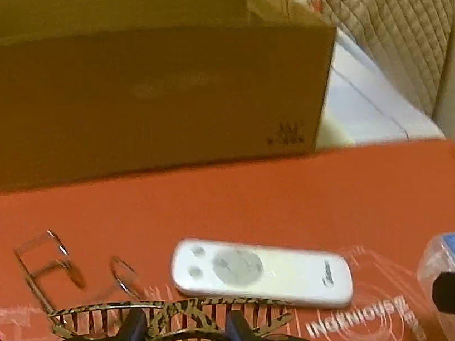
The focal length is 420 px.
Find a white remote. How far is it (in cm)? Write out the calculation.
Location: (202, 267)
Endpoints: (172, 265), (352, 282)
Size in the image = √((352 − 172)² + (282 − 265)²) = 181 px
Physical size ≈ 11.6 cm
Depth = focal length × physical size / size in the image = 420 × 11.6 / 181 = 26.9 cm
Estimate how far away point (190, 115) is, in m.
0.322
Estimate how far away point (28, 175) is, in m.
0.326
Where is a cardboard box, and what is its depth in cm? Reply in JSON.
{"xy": [82, 78], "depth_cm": 27.8}
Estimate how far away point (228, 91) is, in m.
0.314
